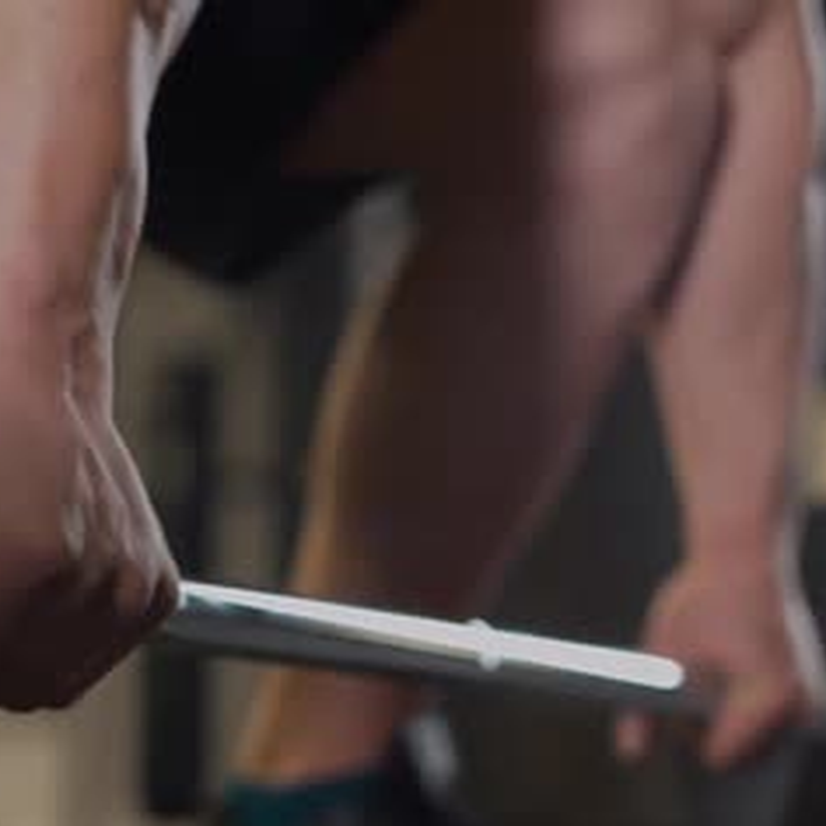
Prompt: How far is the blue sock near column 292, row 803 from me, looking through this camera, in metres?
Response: About 2.51 meters.

